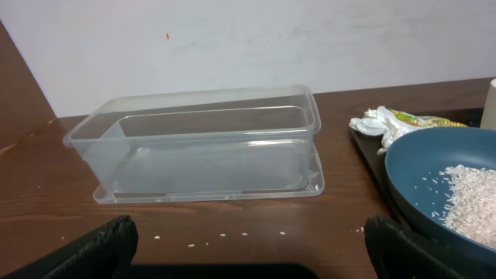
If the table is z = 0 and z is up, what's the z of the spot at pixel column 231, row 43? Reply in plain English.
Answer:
Its height is 5.3 inches.
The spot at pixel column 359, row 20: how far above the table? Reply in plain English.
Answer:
It's 6.0 inches up.
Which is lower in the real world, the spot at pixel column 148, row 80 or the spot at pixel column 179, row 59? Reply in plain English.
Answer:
The spot at pixel column 148, row 80 is lower.
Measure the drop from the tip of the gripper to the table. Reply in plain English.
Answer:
The drop is 6.5 inches.
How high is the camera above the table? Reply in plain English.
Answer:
It's 9.6 inches up.
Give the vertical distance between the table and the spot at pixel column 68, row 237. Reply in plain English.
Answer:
It's 0.0 inches up.
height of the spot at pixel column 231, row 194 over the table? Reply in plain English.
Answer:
It's 0.0 inches up.
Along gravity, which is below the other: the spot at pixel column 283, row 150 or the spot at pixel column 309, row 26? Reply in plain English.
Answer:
It's the spot at pixel column 283, row 150.
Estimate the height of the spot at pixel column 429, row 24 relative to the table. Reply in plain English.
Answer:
Its height is 5.1 inches.
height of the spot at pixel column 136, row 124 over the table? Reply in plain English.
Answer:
Its height is 2.6 inches.
